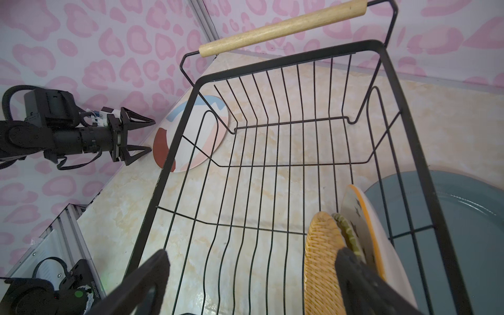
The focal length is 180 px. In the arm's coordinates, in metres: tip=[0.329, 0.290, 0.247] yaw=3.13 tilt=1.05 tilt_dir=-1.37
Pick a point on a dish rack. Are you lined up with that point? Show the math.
Dish rack: pixel (284, 155)
Going straight down, the gripper lands at: (297, 267)
Offset right in the picture ≈ 0.000 m
Offset up in the picture ≈ 0.197 m
Picture right, in the arm's axes = (cos(yaw), sin(yaw)) = (cos(3.13), sin(3.13)) = (-1.000, 0.012)
Picture up, in the arm's axes = (-sin(yaw), cos(yaw)) = (-0.012, -1.000)
Move = offset right × picture right + offset up × picture up = 0.000 × (-1.000, 0.012) + 0.197 × (-0.012, -1.000) = (-0.002, -0.197) m
New position = tip + move = (0.329, 0.290) + (-0.002, -0.197) = (0.327, 0.093) m
Length of the move = √((-0.002)² + (-0.197)²) = 0.197 m
Lined up (within 0.02 m)? 0.197 ≥ 0.02, so no
